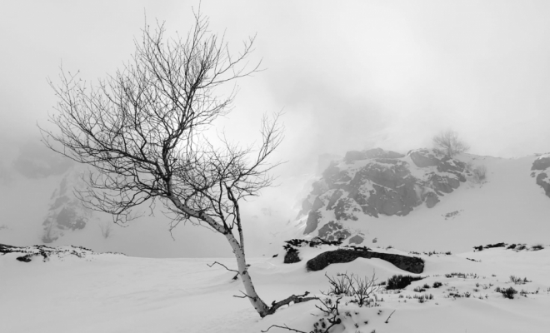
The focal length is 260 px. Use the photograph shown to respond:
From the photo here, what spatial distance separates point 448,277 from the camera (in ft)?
26.9

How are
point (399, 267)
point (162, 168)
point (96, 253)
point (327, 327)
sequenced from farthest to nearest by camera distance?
point (96, 253) → point (399, 267) → point (162, 168) → point (327, 327)

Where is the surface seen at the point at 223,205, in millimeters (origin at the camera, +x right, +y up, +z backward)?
(-1150, -870, -5879)

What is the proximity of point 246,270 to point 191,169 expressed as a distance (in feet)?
8.39

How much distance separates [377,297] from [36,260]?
63.4 ft

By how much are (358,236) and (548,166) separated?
54009mm

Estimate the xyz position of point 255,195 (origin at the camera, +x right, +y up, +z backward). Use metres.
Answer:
(-0.45, -0.67, -6.07)

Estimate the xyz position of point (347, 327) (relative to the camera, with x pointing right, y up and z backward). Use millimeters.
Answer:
(1307, -2924, -4750)

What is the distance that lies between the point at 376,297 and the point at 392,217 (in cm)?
8165

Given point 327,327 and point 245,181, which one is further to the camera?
point 245,181

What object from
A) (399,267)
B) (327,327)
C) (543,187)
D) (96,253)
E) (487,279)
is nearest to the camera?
(327,327)

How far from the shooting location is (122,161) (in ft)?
17.5

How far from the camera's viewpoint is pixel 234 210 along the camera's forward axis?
5781 mm

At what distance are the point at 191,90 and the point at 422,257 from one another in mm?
12326

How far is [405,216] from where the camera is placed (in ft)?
257

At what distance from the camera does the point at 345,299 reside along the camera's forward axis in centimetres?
597

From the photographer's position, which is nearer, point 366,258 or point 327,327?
point 327,327

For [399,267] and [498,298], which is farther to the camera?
[399,267]

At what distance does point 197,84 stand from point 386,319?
5.83m

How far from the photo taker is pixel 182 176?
5422mm

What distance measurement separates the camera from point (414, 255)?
1230 centimetres

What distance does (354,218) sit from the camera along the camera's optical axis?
7994cm

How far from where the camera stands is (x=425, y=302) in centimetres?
534
